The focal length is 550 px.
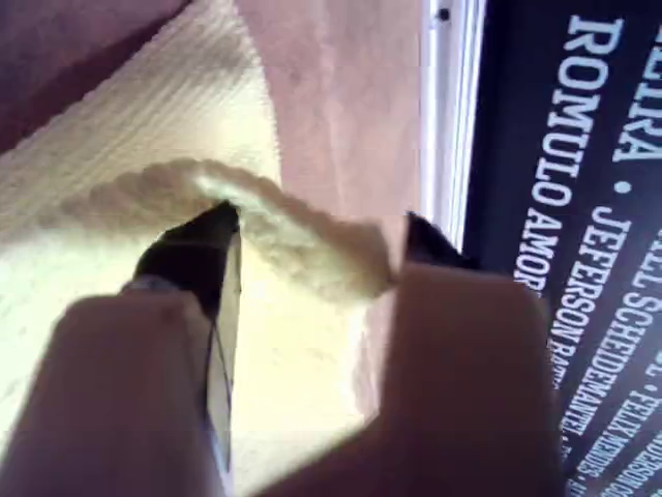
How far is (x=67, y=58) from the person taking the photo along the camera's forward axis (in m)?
0.089

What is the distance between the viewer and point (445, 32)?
10.13 inches

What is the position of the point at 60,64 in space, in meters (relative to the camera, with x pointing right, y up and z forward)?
(-0.041, 0.032, 0.089)

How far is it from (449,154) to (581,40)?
96 mm

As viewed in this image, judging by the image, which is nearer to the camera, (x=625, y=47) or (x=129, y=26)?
(x=129, y=26)

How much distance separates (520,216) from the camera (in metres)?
0.433

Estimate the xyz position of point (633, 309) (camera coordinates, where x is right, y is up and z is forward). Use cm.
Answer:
(27.2, -4.4, 45.5)

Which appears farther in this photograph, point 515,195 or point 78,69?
point 515,195

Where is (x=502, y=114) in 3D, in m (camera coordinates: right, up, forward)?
(0.130, 0.096, 0.366)

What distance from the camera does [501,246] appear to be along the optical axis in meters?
0.470

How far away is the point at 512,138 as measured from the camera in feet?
1.243

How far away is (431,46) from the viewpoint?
0.261 m

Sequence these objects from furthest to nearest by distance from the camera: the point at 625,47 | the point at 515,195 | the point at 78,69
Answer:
the point at 515,195, the point at 625,47, the point at 78,69

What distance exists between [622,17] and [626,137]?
8.1cm

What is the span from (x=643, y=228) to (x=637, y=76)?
126 millimetres

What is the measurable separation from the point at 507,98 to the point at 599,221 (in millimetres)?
123

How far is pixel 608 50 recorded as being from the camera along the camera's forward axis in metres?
0.304

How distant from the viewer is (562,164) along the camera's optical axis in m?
0.376

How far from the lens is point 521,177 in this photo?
40.2cm

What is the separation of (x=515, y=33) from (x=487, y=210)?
15.9 cm

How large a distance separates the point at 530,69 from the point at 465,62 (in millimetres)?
83

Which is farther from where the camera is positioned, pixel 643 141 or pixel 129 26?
pixel 643 141

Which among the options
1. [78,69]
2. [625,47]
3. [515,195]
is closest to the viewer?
[78,69]
